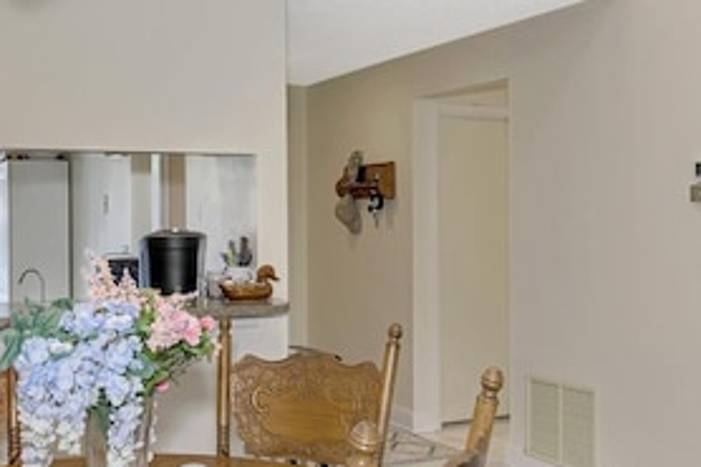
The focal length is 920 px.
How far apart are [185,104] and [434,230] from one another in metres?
2.91

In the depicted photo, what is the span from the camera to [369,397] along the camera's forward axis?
7.95 feet

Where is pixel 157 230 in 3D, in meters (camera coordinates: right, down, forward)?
(-0.74, -0.01, 3.46)

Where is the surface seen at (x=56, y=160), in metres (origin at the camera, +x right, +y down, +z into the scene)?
(-1.08, -0.27, 3.30)

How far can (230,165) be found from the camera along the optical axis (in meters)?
3.59

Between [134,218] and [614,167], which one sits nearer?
[134,218]

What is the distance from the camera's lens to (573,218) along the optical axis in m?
4.80

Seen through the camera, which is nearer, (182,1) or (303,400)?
(303,400)

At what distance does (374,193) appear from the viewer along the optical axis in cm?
624

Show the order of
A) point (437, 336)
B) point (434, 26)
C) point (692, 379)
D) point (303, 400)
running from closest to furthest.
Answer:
point (303, 400) < point (692, 379) < point (434, 26) < point (437, 336)

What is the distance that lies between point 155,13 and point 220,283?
105cm

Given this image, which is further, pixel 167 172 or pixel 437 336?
pixel 437 336

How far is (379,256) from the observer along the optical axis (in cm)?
634

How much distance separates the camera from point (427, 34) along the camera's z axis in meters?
5.16

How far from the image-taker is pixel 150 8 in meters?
3.34

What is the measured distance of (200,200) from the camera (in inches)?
140

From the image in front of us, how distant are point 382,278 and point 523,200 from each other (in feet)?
4.83

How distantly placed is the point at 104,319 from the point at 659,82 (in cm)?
344

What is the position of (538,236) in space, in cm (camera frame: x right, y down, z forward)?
(98, 1, 503)

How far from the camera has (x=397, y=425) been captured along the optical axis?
244 inches

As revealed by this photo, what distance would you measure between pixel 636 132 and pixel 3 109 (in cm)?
286

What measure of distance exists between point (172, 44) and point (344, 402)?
162 centimetres

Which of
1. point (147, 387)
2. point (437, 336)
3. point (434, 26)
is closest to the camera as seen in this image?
point (147, 387)
